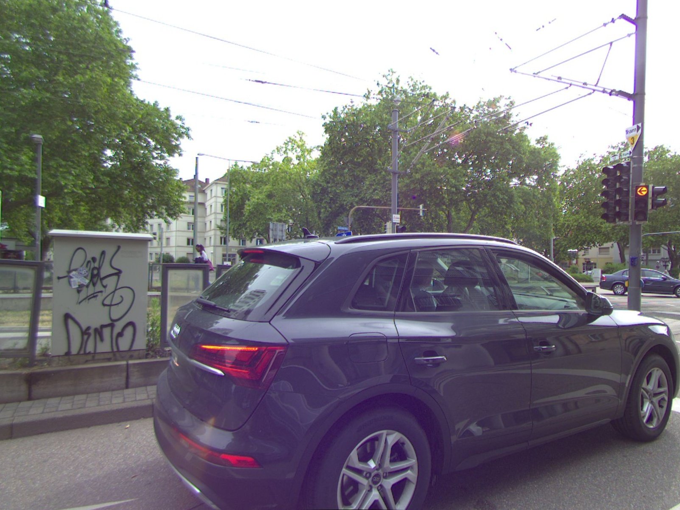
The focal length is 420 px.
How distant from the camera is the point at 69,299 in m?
4.06

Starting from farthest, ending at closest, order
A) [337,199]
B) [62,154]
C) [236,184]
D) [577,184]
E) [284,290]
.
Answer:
[577,184], [236,184], [337,199], [62,154], [284,290]

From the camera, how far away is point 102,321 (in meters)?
4.19

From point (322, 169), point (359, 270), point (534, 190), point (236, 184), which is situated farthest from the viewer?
point (236, 184)

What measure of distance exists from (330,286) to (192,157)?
106 ft

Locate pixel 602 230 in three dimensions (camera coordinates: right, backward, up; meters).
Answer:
(48.74, -75.83, 4.34)

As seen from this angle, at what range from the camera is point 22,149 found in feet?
77.6

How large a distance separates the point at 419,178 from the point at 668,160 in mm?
44315

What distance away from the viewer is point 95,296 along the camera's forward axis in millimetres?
4175

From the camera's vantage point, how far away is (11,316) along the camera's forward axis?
30.2 ft

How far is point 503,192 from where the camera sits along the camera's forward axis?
3660 cm

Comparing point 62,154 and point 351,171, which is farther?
point 351,171

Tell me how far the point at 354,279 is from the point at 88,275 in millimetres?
3132

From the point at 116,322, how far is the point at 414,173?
108 ft

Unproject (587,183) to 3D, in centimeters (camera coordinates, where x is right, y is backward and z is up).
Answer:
(4221, -6978, 1167)

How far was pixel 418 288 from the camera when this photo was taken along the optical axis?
3873mm

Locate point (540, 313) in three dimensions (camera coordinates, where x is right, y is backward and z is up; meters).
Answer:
(1.39, -2.85, -0.39)

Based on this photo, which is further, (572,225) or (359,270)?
(572,225)

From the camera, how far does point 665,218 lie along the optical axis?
203 ft

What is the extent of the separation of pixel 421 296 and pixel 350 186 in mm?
43582

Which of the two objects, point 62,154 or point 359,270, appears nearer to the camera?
point 359,270

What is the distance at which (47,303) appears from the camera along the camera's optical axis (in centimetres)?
399

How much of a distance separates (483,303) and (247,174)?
69687 millimetres
